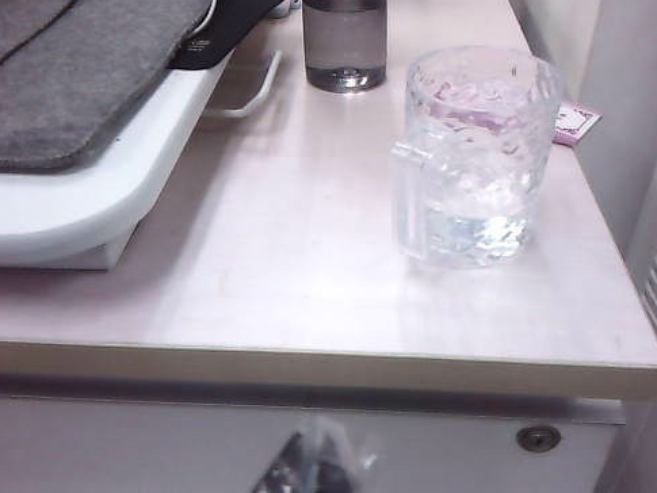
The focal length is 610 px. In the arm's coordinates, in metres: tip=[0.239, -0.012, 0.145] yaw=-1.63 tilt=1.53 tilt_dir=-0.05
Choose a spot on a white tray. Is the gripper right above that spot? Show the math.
White tray: at (128, 176)
Going straight down, the gripper lands: below the image
Gap right in the image ≈ -0.113 m
Gap up in the image ≈ 0.199 m
Image right, in the arm's axes = (cos(yaw), sin(yaw)) = (cos(-1.63), sin(-1.63)) = (-0.059, -0.998)
Image up, in the arm's axes = (-sin(yaw), cos(yaw)) = (0.998, -0.059)
Move = gap right × image right + gap up × image up = -0.113 × (-0.059, -0.998) + 0.199 × (0.998, -0.059) = (0.205, 0.101) m
New position = tip + move = (0.239, -0.012) + (0.205, 0.101) = (0.444, 0.089) m
Distance to move = √(0.205² + 0.101²) = 0.229 m
Lined up (within 0.02 m)? 0.229 ≥ 0.02, so no
